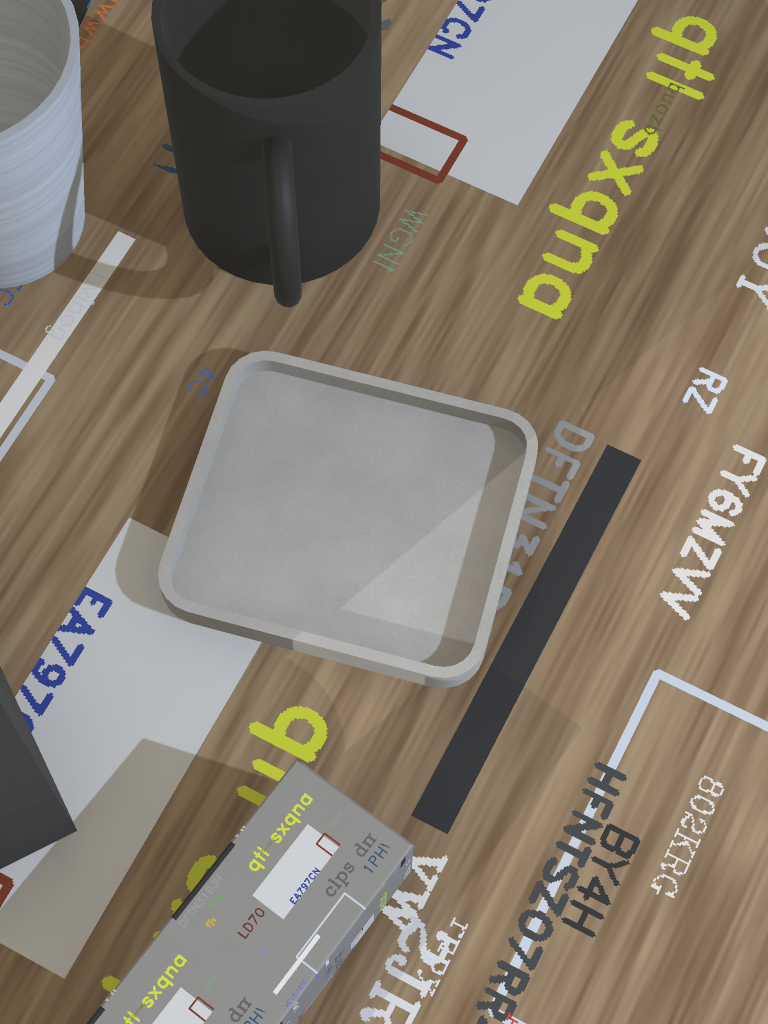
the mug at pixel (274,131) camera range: 60.5 cm
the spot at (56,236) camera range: 67.4 cm
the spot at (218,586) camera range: 64.1 cm
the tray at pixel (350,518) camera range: 65.2 cm
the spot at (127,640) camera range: 63.6 cm
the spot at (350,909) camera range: 56.1 cm
